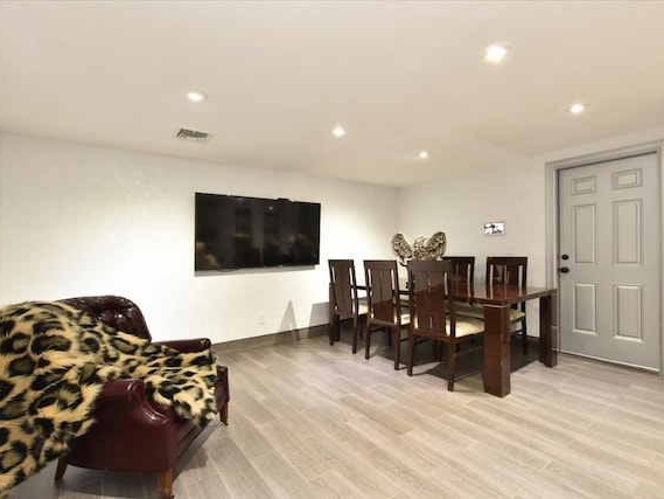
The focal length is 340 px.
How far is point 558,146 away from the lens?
3.55 m

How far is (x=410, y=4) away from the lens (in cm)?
146

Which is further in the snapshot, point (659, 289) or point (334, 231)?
point (334, 231)

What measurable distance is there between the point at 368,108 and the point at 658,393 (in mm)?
3184

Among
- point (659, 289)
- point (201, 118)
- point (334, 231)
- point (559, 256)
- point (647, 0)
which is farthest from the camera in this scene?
point (334, 231)

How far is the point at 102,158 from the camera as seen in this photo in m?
3.17

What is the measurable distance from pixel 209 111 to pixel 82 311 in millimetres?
1587

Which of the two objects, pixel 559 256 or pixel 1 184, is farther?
pixel 559 256

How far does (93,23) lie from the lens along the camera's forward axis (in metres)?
1.50

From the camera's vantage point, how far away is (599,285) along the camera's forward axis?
11.7ft

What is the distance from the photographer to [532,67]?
1.98 metres

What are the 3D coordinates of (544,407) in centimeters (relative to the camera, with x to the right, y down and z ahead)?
(154, 115, 255)

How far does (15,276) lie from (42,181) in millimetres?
838

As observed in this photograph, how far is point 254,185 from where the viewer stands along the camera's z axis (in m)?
4.14

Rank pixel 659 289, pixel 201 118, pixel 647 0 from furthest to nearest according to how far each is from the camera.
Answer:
pixel 659 289, pixel 201 118, pixel 647 0

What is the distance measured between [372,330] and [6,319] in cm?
326

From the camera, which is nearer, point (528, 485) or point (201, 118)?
point (528, 485)

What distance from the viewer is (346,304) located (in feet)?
13.2

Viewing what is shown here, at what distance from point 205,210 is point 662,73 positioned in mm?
3769

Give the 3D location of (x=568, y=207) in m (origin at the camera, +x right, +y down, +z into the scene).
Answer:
(2.54, -0.45, 3.77)

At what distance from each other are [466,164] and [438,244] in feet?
3.86

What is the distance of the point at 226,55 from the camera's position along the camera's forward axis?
179cm

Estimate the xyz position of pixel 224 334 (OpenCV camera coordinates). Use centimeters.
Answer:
(-124, 98, 389)
